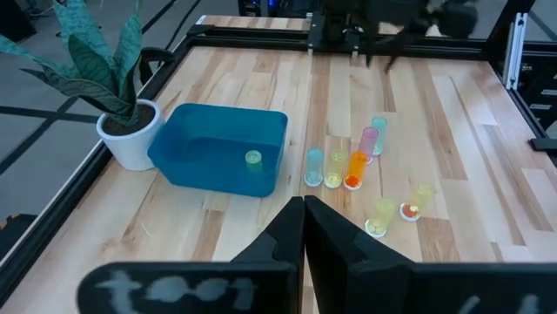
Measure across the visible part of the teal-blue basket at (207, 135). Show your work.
True size: about 13.5 cm
Edge pixels: (210, 189), (222, 106)
Apparent size = sqrt((222 - 210)^2 + (189 - 106)^2) = 84 px
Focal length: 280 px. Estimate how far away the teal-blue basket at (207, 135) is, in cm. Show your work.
Depth = focal length * true size / apparent size = 280 * 13.5 / 84 = 45.0 cm
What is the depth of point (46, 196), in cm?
143.5
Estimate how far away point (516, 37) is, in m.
0.579
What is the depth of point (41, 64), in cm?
28.9
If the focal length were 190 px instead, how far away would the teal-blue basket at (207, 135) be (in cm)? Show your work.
Depth = focal length * true size / apparent size = 190 * 13.5 / 84 = 30.5 cm
